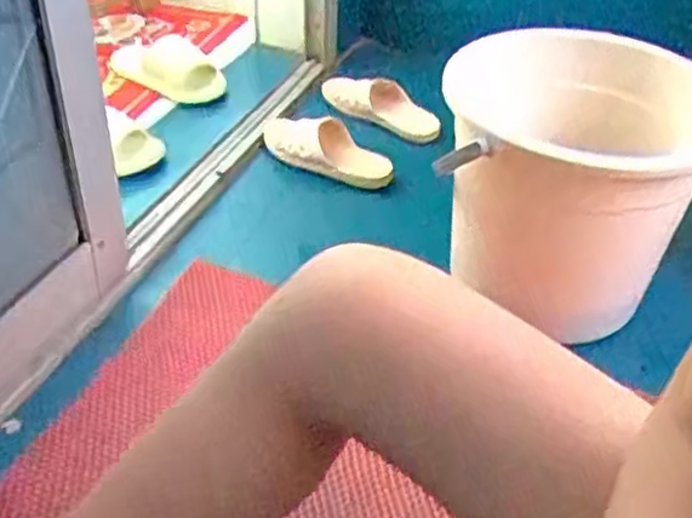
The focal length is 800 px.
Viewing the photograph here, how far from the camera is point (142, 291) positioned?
0.96m

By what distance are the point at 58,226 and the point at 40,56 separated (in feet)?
0.56

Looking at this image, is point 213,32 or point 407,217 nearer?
point 407,217

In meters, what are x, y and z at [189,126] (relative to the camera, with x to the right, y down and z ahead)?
(-0.242, -0.205, 1.244)

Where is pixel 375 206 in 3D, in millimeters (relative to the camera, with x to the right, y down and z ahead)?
(44, -80, 1211)

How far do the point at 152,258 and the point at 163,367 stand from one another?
0.17 metres

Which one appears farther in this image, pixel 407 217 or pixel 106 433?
pixel 407 217

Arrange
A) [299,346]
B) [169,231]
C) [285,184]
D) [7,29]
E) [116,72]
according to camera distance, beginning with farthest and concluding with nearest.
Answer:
1. [116,72]
2. [285,184]
3. [169,231]
4. [7,29]
5. [299,346]

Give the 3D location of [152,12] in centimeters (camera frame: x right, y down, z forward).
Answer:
(-34.4, -43.8, 142.9)

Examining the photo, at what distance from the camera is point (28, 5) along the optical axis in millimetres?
709

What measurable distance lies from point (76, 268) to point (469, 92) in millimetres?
478

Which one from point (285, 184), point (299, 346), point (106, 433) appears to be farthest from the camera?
point (285, 184)

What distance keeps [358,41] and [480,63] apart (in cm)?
44.8

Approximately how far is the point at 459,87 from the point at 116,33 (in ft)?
2.66

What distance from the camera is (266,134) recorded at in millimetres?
1213

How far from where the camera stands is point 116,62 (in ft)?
4.31

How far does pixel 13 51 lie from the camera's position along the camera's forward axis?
66.2cm

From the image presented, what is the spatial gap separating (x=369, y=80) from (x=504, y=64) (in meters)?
0.41

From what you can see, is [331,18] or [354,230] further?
[331,18]

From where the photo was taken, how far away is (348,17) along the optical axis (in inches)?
52.76

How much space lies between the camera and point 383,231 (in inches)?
48.29

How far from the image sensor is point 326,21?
1.41m

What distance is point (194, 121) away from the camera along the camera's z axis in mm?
1261
